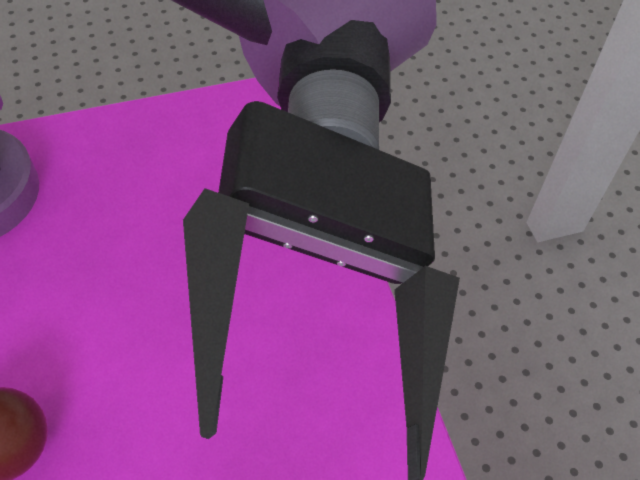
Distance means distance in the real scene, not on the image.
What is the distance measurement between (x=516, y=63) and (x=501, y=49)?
0.195ft

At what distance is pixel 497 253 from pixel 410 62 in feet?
1.917

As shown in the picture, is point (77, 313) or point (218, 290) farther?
point (77, 313)

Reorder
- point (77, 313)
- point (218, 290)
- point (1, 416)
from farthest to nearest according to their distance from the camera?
point (77, 313) → point (1, 416) → point (218, 290)

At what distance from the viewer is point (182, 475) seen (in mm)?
541

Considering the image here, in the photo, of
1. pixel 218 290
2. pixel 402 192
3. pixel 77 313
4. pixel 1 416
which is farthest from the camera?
pixel 77 313

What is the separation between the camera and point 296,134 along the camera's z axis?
39.7cm

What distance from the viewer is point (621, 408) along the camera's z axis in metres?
1.318

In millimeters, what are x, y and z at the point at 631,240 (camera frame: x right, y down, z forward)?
(651, 1, 1528)

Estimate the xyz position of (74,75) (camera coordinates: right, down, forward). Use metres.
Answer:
(-0.594, -0.398, 1.767)

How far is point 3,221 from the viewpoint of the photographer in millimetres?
643

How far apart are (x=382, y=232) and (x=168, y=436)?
27.1cm

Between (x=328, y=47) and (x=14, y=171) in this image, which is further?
(x=14, y=171)

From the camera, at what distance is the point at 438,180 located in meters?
1.608

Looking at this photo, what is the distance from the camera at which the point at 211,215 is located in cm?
34.9

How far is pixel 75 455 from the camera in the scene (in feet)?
1.797

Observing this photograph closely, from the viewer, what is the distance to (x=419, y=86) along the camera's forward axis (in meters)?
1.772

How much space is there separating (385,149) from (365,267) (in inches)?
50.17

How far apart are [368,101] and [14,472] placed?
1.144 ft

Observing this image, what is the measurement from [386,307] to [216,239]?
30.5cm

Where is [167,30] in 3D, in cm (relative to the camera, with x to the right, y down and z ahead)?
(-39.0, -53.5, 186.7)

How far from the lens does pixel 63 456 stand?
547 mm
